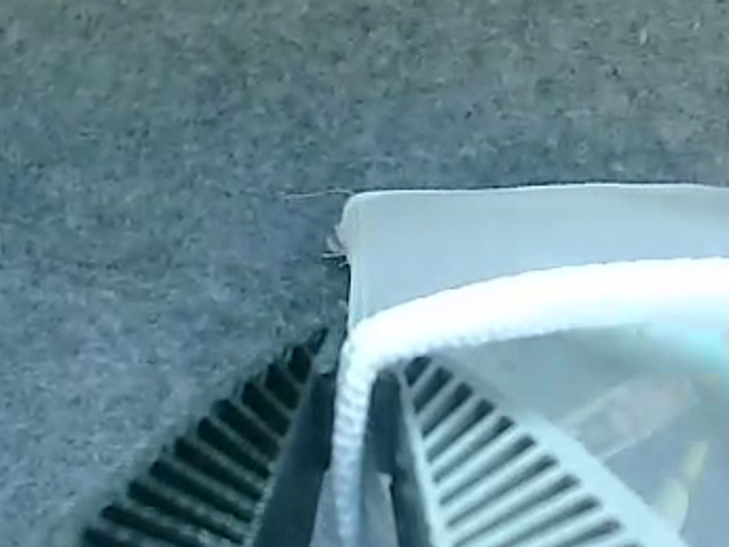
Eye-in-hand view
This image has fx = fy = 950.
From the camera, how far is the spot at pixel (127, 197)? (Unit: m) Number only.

0.303

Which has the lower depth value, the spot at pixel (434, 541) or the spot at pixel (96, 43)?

spot at pixel (434, 541)

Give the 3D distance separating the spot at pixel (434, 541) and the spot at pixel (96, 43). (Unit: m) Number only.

0.263

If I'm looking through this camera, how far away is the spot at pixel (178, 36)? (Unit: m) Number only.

0.317

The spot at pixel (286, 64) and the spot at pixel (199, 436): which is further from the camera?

spot at pixel (286, 64)

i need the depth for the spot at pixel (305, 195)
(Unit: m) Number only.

0.303

